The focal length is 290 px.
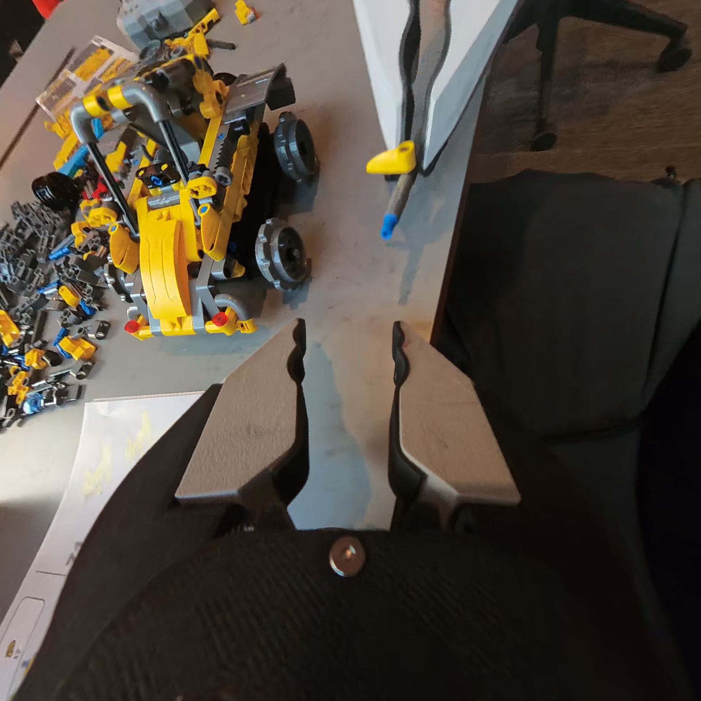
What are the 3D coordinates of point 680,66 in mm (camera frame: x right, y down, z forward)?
(943, -810, 840)

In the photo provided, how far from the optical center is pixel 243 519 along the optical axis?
0.065 m

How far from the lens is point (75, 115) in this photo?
0.460 ft

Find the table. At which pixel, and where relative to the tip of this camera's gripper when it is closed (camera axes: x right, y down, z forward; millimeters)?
[341,235], offset (-5, -59, 36)

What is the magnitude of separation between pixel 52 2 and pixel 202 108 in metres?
3.240

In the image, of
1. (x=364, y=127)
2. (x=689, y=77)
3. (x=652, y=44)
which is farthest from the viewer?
(x=652, y=44)

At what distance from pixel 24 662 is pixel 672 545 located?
33.4 centimetres

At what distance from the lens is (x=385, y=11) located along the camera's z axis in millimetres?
113

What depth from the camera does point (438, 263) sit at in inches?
6.37

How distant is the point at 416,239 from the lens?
0.559ft

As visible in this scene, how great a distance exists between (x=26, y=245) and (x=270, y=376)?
0.376 meters

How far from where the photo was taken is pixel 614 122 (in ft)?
2.796

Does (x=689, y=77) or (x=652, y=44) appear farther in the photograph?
(x=652, y=44)

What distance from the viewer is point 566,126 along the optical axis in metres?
0.893

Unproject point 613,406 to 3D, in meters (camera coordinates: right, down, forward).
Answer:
(0.176, 0.038, 0.197)

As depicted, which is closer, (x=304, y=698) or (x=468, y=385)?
(x=304, y=698)

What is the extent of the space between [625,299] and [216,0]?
1.718 feet

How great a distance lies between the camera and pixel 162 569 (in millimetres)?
51
